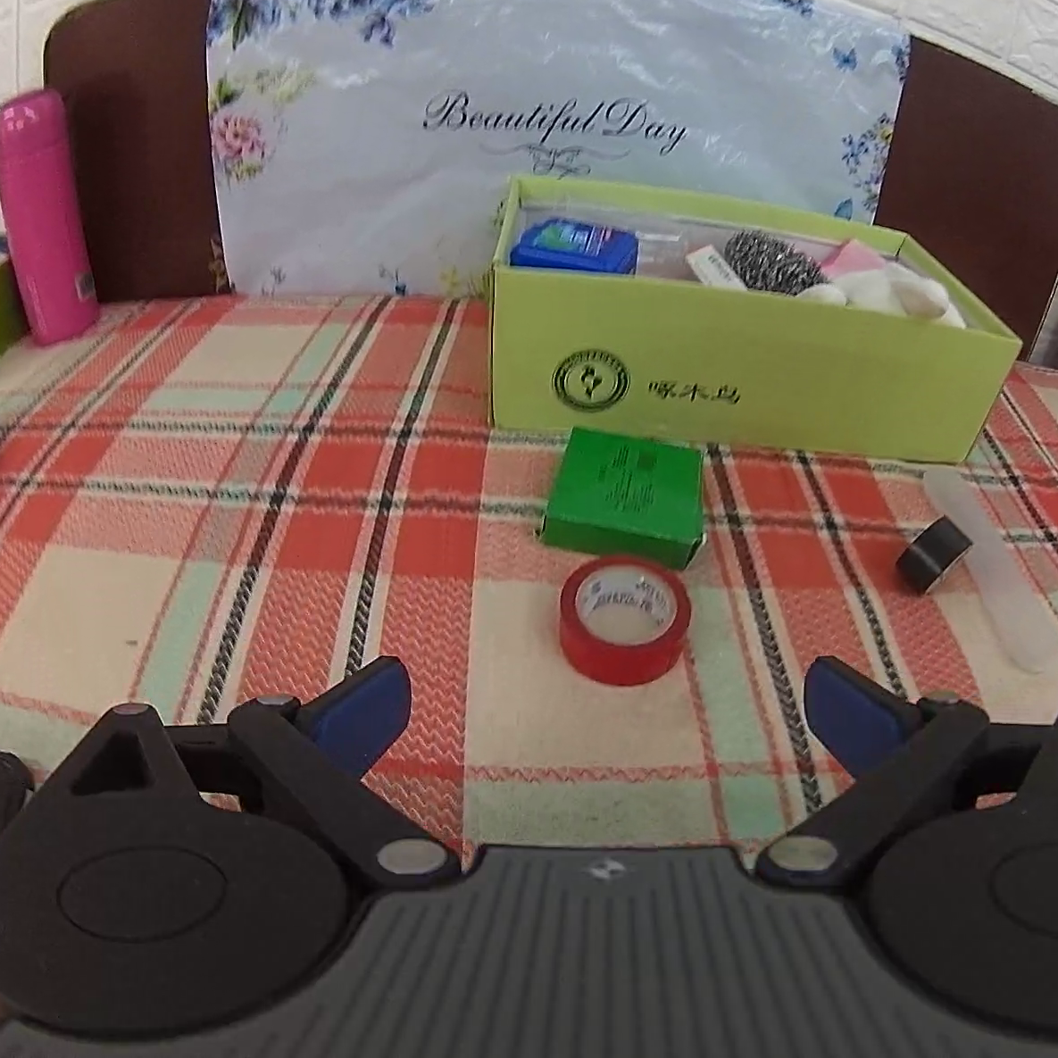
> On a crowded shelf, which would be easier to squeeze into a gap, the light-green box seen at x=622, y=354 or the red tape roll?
The red tape roll.
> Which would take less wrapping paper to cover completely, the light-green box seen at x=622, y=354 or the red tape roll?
The red tape roll.
